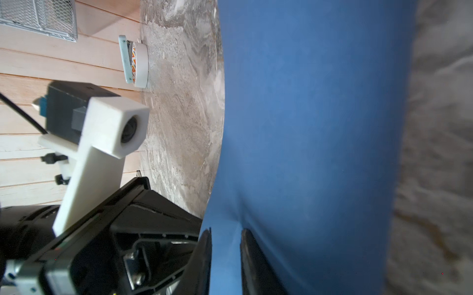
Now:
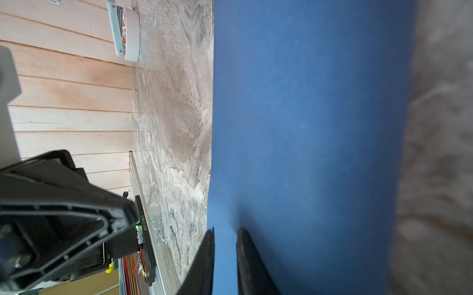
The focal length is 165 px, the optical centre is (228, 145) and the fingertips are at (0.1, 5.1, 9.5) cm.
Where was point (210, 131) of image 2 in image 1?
[219, 150]
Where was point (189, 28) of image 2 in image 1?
[196, 63]
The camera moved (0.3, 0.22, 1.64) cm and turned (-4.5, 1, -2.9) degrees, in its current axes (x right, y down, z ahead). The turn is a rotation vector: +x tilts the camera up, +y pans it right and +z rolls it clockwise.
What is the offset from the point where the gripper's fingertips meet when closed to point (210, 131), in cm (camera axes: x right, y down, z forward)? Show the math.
Match in image 1: (219, 150)
Lens distortion: small
Without the rotation = (219, 150) rotated by (4.5, -1, 2.9) degrees = (216, 137)
Parallax in x = 216 - 210 = 6 px, too small to triangulate
Estimated depth ≈ 12.1 cm
Right of the camera = (x - centre x) · depth / focal length = (210 - 228) · 12.1 / 165 = -1.3 cm
Down from the camera = (y - centre y) · depth / focal length = (131 - 145) · 12.1 / 165 = -1.0 cm
Offset = (right, down, depth) - fingertips = (-1.3, -1.0, 12.1) - (0.1, 5.1, 9.5) = (-1.4, -6.1, 2.6) cm
Would closing now pinch that exact spot? no
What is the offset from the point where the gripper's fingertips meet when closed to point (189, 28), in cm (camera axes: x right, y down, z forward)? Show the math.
Match in image 1: (196, 63)
Lens distortion: small, but non-square pixels can throw off triangulation
Estimated depth ≈ 13.9 cm
Right of the camera ≈ -3.3 cm
Down from the camera ≈ -9.2 cm
Offset = (right, down, depth) - fingertips = (-3.3, -9.2, 13.9) - (0.1, 5.1, 9.5) = (-3.4, -14.3, 4.4) cm
Would closing now pinch that exact spot? no
